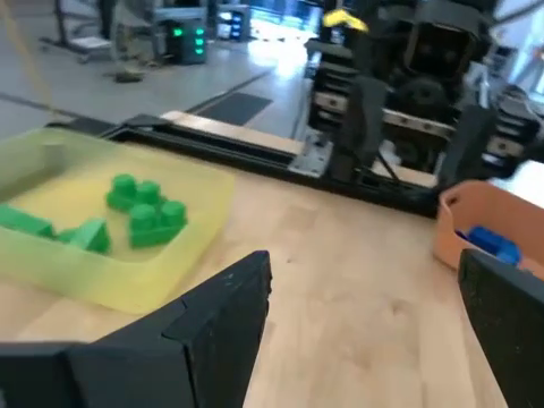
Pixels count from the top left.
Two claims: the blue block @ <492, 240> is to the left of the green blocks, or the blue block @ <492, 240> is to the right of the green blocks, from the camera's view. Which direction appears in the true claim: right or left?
right
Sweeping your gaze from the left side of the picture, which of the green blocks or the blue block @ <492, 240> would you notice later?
the blue block
